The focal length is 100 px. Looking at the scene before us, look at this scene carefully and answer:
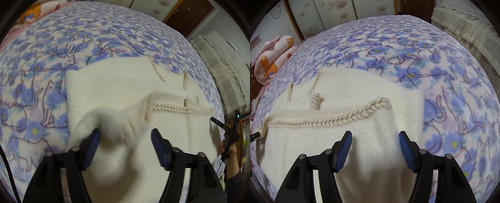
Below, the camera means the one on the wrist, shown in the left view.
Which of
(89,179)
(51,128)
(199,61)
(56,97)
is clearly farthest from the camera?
(199,61)

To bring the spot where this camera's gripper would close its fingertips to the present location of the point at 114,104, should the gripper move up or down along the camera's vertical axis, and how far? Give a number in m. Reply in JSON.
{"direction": "up", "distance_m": 0.039}

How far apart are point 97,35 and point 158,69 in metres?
0.247

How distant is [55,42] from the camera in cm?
20.2

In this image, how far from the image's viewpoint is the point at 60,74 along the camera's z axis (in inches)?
6.94

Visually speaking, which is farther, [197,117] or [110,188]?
[197,117]

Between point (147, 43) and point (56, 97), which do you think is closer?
point (56, 97)

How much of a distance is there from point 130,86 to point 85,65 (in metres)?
0.121

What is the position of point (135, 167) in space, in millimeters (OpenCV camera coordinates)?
(19, 109, 144)

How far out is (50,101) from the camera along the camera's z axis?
15.1cm

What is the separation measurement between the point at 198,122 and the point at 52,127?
39.3cm

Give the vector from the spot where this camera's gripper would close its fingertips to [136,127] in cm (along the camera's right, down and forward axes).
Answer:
(2.1, 0.3, 3.5)

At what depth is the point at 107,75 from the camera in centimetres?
19.9

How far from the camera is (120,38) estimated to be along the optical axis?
29.8 centimetres

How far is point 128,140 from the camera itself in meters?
0.151

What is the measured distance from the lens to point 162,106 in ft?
0.663

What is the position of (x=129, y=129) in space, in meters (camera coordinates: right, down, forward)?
(0.009, 0.039, 0.158)

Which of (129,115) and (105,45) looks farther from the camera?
(105,45)

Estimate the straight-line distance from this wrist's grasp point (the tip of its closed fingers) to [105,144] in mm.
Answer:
40

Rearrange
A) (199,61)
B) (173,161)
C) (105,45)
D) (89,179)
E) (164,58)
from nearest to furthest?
(173,161), (89,179), (105,45), (164,58), (199,61)

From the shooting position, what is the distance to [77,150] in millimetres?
67

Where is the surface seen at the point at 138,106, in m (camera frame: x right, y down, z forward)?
(0.027, 0.001, 0.188)

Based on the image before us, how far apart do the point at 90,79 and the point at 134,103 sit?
10.4 cm

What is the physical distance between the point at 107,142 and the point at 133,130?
4.7cm

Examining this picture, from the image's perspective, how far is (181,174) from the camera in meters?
0.042

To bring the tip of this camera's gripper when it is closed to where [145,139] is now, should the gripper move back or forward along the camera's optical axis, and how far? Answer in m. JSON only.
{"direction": "forward", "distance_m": 0.035}

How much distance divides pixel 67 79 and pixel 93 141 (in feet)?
0.471
